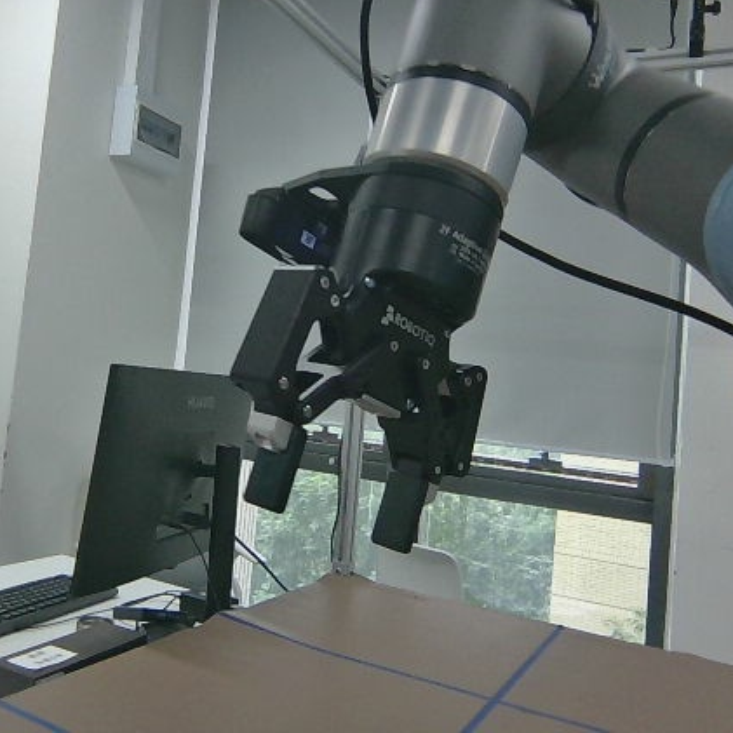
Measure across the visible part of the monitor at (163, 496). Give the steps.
Actual span ≈ 31.8 cm
Edges: (153, 572), (182, 371)
Span in the image = √((182 − 153)² + (572 − 371)²) = 203 px
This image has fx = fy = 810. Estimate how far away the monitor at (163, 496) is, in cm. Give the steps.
Distance from the camera = focal length × actual span / span in the image = 810 × 31.8 / 203 = 126.9 cm
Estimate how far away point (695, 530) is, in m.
2.225
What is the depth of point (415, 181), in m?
0.376
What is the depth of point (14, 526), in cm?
246.9
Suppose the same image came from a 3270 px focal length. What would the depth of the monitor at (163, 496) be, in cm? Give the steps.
Distance from the camera = focal length × actual span / span in the image = 3270 × 31.8 / 203 = 512.2 cm
